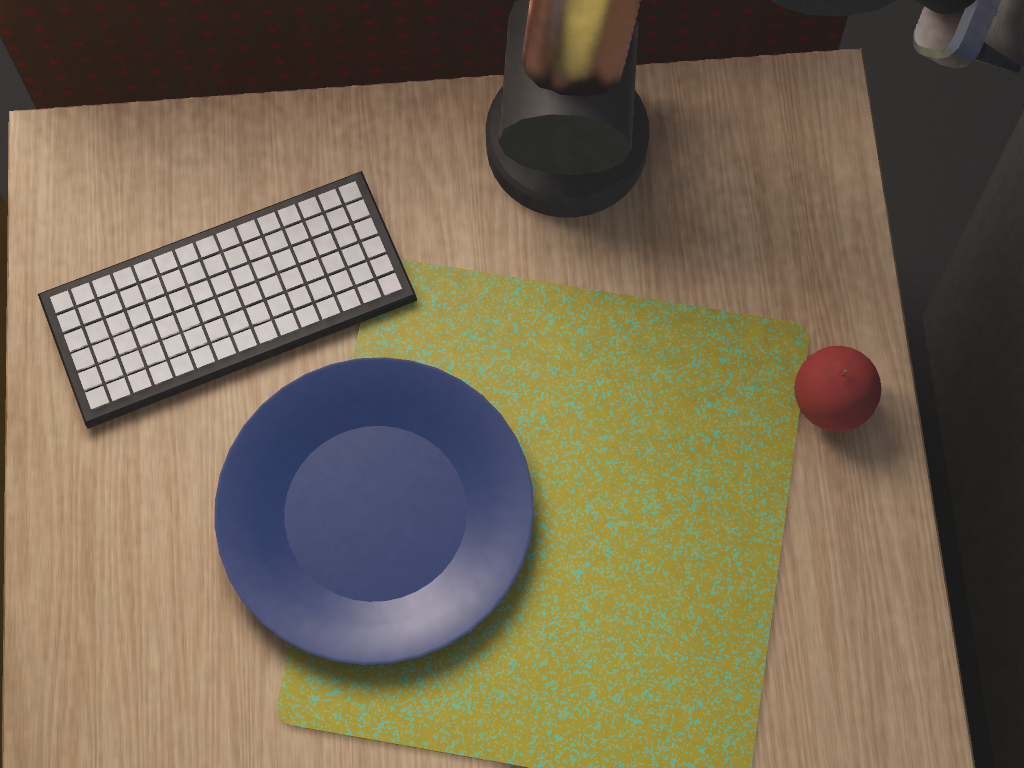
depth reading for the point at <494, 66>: 1.94 metres
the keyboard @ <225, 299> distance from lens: 1.70 metres
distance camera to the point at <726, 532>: 1.64 metres
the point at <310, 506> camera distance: 1.64 metres
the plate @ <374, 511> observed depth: 1.64 metres
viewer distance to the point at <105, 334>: 1.69 metres
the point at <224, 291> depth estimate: 1.70 metres
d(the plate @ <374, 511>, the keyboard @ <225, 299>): 0.23 metres
